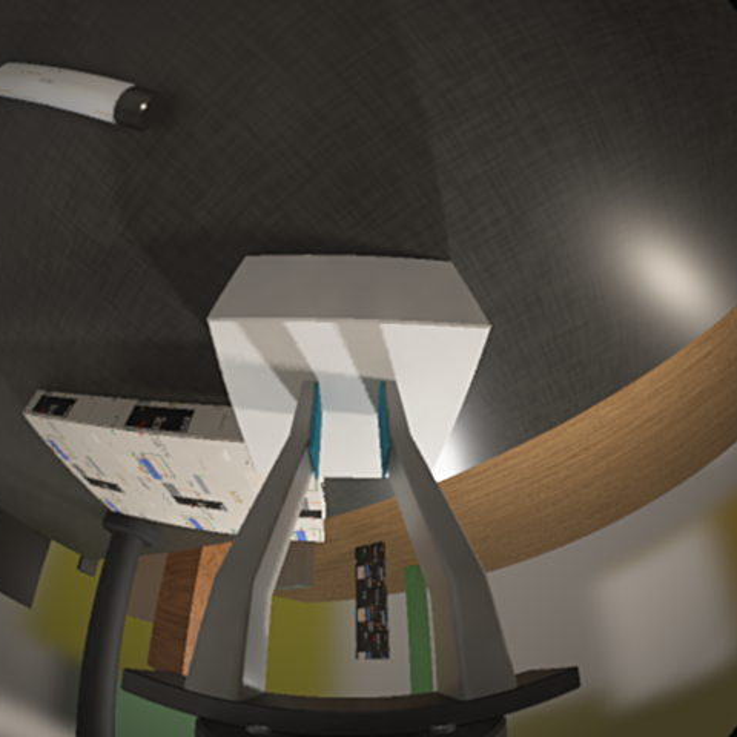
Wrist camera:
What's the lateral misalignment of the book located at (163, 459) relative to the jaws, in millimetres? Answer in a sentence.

In the left-right direction, the book located at (163, 459) is displaced from the claw by 124 millimetres to the left.

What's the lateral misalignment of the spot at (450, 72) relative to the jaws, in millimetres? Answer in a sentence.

In the left-right direction, the spot at (450, 72) is displaced from the claw by 35 millimetres to the right.

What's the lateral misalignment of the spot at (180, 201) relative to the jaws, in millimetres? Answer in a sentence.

In the left-right direction, the spot at (180, 201) is displaced from the claw by 69 millimetres to the left.

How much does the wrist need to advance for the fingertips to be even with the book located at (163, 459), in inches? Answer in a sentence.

Along the tool axis, the book located at (163, 459) sits beyond the tool tip by 1.0 inches.

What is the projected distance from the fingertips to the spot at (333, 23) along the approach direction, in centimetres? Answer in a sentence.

In the gripper's forward direction, the gap from the tips to the spot at (333, 23) measures 4.7 centimetres.

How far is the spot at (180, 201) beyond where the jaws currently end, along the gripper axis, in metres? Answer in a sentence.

Along the gripper's pointing direction, the spot at (180, 201) lies ahead of the fingertips by 0.048 metres.

